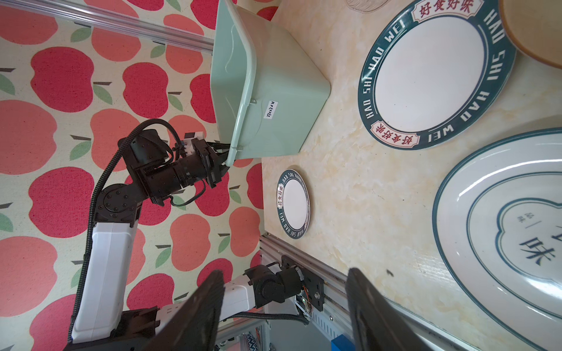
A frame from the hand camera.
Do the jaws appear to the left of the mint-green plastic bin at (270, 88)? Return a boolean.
False

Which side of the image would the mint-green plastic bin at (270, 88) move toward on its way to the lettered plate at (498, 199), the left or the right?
Right.

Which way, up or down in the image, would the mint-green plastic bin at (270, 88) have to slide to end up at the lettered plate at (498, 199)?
Down.

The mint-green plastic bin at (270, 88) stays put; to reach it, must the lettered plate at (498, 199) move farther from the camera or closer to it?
Farther.

